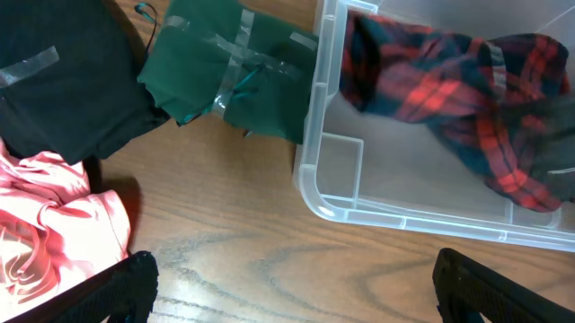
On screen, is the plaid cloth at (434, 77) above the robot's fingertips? yes
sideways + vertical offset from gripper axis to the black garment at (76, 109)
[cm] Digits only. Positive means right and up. (-18.0, 0.5)
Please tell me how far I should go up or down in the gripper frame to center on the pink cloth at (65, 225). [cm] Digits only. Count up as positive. -7.5
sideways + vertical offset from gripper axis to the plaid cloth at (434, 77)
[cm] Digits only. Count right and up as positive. (14.2, 2.1)
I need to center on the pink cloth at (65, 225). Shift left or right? left
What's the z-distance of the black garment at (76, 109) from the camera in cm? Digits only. 24.4
